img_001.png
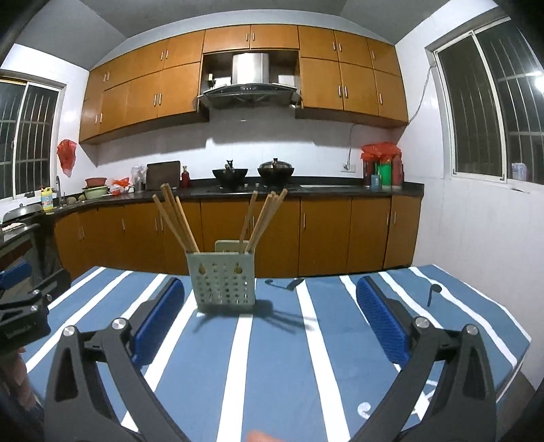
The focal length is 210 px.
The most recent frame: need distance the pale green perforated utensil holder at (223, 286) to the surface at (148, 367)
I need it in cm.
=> 22
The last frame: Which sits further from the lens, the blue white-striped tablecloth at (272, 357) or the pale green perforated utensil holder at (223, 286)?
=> pale green perforated utensil holder
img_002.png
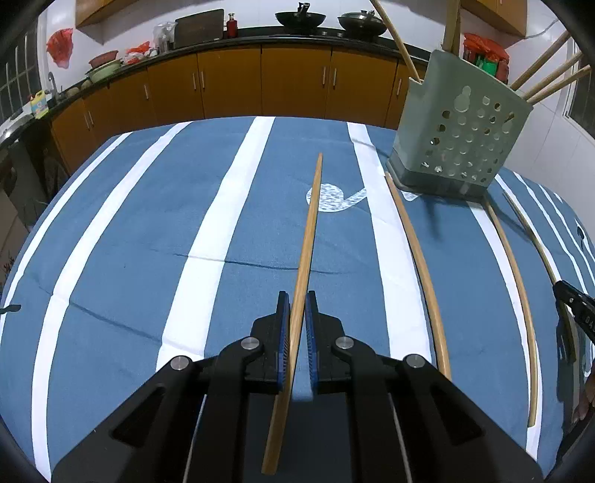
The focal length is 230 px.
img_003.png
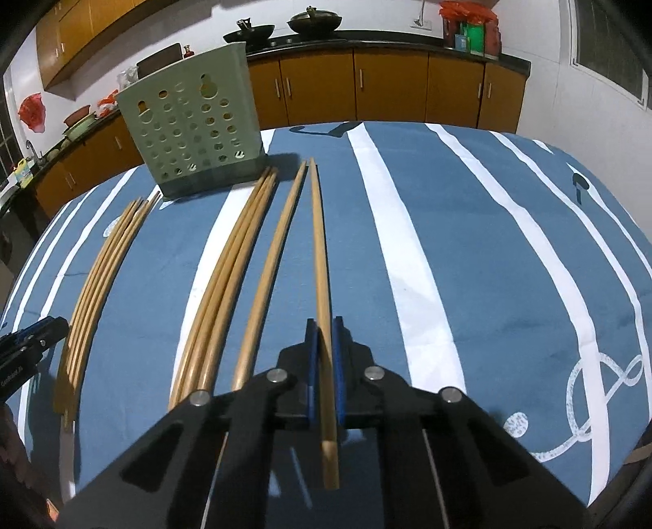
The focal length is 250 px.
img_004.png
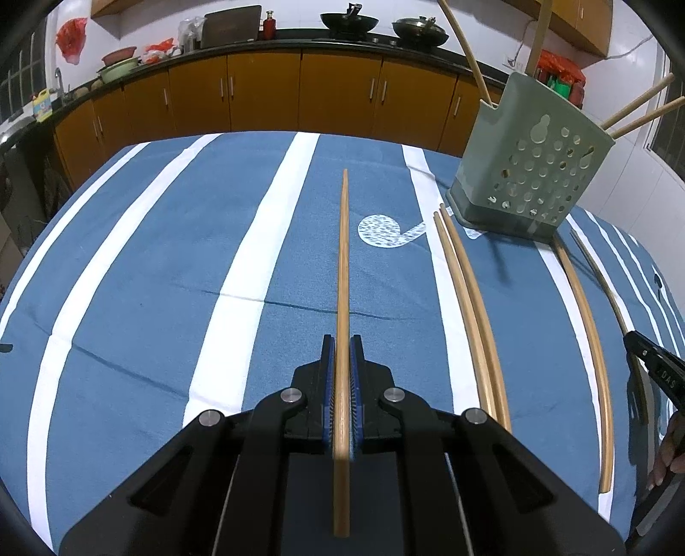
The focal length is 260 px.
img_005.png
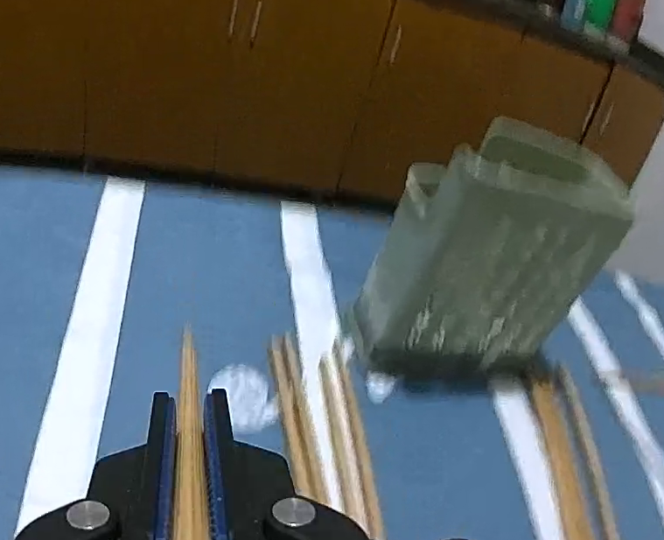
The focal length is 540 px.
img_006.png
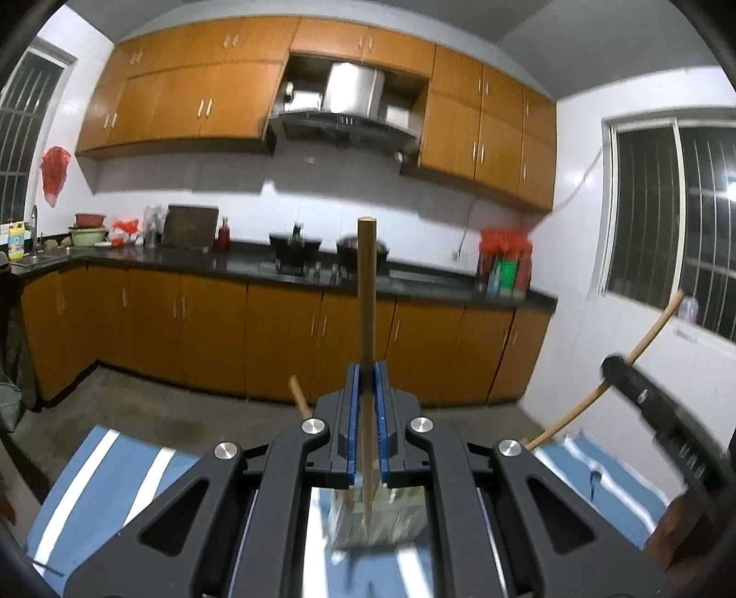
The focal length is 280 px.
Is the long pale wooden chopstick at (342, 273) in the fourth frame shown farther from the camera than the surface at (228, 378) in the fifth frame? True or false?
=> False
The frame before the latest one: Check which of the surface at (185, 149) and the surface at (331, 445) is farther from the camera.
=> surface at (185, 149)
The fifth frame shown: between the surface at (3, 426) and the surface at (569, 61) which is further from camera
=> surface at (569, 61)
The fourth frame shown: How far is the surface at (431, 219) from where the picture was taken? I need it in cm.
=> 21
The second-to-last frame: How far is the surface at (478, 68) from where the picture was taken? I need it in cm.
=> 149
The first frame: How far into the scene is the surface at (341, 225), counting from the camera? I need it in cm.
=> 162
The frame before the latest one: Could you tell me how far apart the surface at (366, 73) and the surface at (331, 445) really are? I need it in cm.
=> 133
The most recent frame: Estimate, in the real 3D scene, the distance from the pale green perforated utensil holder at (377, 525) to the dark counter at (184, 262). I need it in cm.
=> 150
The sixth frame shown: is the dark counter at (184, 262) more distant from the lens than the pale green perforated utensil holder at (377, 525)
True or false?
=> True
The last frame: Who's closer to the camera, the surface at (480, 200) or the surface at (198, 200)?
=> surface at (198, 200)
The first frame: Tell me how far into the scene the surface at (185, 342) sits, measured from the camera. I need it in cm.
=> 31
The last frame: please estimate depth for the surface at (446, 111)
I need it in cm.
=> 146
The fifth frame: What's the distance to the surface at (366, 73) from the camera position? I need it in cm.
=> 144
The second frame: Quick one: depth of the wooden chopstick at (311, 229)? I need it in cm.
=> 17
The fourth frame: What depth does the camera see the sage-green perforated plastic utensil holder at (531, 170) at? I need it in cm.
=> 16
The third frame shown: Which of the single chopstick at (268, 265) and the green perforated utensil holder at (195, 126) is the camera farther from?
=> green perforated utensil holder
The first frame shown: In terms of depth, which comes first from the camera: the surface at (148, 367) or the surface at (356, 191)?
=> surface at (148, 367)
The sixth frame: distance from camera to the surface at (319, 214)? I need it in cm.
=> 185
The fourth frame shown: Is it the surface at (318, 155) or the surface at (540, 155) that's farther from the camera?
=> surface at (318, 155)
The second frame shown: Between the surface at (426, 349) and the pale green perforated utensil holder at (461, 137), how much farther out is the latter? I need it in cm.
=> 4
